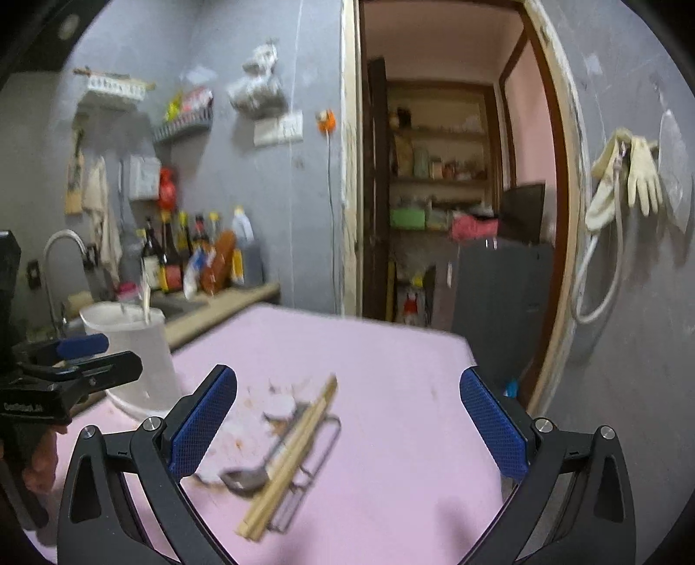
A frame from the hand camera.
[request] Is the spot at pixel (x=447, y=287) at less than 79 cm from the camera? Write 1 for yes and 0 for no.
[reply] 0
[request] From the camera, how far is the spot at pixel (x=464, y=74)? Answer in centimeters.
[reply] approx. 138.6 cm
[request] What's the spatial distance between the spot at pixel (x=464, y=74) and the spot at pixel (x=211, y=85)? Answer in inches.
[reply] approx. 70.6 in
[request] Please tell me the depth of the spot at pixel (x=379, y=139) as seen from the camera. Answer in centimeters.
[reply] approx. 146.3 cm
